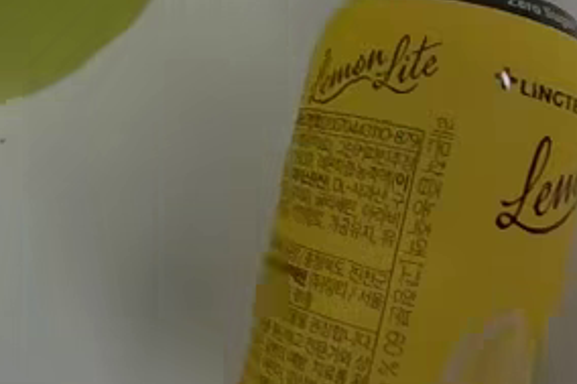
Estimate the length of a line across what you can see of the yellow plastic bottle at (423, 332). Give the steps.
True span ≈ 5.7 cm
Edges: (257, 294), (536, 358)
Apparent span = sqrt((536 - 257)^2 + (358 - 294)^2) = 286 px
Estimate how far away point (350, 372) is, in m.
0.14
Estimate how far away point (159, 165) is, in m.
0.23
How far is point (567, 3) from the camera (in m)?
0.20
